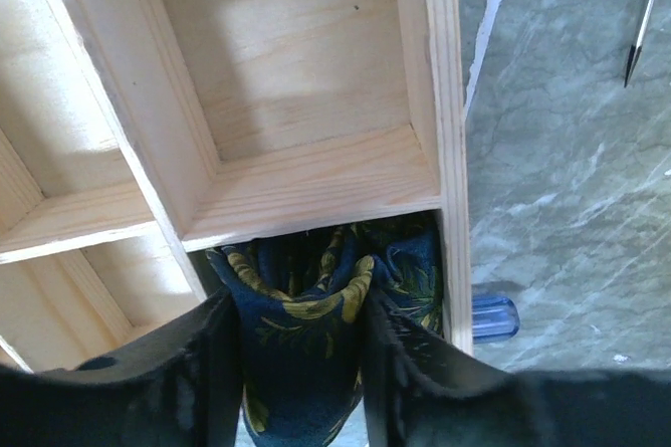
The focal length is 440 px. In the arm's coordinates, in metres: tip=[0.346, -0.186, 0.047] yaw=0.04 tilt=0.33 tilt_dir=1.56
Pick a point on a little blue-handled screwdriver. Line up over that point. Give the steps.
Little blue-handled screwdriver: pixel (646, 13)
Going straight down, the gripper lands at: (303, 283)
Offset right in the image: about 0.106 m
Offset up in the image: about 0.081 m
Image right, in the arm's axes = (cos(yaw), sin(yaw)) = (cos(0.04), sin(0.04)) = (0.999, 0.040)
Image up, in the arm's axes = (-sin(yaw), cos(yaw)) = (-0.040, 0.999)
Move = offset right * image right + offset up * image up = 0.106 * (0.999, 0.040) + 0.081 * (-0.040, 0.999) = (0.103, 0.085) m
New position = tip + move = (0.346, -0.186) + (0.103, 0.085) = (0.449, -0.101) m
Length of the move = sqrt(0.103^2 + 0.085^2) = 0.134 m
Lined up already (within 0.02 m)? 0.134 >= 0.02, so no
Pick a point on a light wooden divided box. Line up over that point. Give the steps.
Light wooden divided box: pixel (261, 103)
Going straight down, the gripper lands at: (303, 283)
Offset right in the image: about -0.015 m
Offset up in the image: about 0.051 m
Image right, in the arm's axes = (cos(yaw), sin(yaw)) = (cos(0.04), sin(0.04)) = (0.999, 0.040)
Image up, in the arm's axes = (-sin(yaw), cos(yaw)) = (-0.040, 0.999)
Move = offset right * image right + offset up * image up = -0.015 * (0.999, 0.040) + 0.051 * (-0.040, 0.999) = (-0.017, 0.050) m
New position = tip + move = (0.346, -0.186) + (-0.017, 0.050) = (0.329, -0.136) m
Length of the move = sqrt((-0.017)^2 + 0.050^2) = 0.053 m
Lined up already (within 0.02 m)? 0.053 >= 0.02, so no
